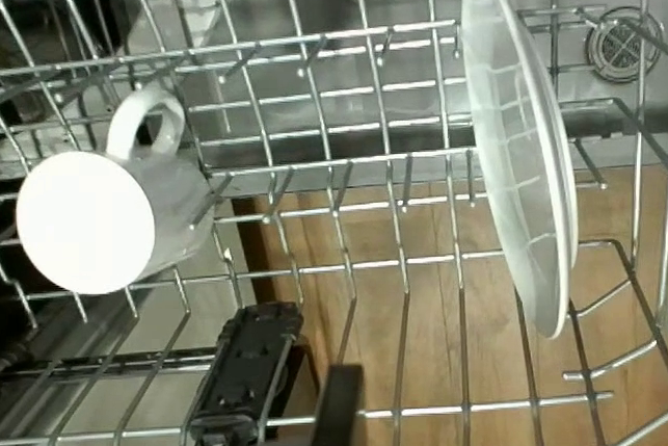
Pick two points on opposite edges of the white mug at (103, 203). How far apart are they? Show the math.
Real span ≈ 11.8 cm
Edge pixels: (22, 244), (188, 161)
Span in the image = √((188 - 22)² + (244 - 161)²) = 186 px
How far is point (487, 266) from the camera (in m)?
1.214
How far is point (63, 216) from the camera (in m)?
0.435
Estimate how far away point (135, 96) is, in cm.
44.0
